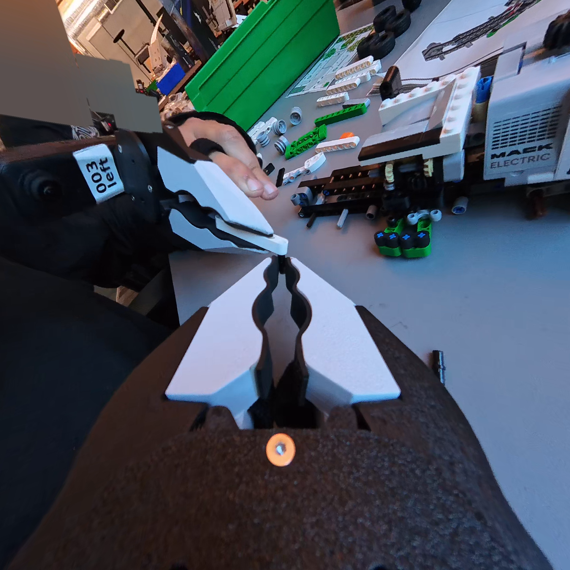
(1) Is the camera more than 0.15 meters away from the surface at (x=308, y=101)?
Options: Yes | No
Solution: Yes
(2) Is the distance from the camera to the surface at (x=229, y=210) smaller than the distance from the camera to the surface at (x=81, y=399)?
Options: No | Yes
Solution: Yes
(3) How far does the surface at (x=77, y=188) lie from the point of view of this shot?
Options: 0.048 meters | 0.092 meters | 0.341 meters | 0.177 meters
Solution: 0.177 meters
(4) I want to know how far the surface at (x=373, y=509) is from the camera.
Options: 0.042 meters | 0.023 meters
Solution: 0.042 meters
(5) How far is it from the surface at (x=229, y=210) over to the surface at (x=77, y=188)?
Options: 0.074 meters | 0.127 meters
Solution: 0.127 meters
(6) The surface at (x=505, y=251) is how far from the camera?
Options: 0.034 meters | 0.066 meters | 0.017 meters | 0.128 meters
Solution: 0.128 meters
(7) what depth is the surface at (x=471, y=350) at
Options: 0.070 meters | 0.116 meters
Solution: 0.116 meters
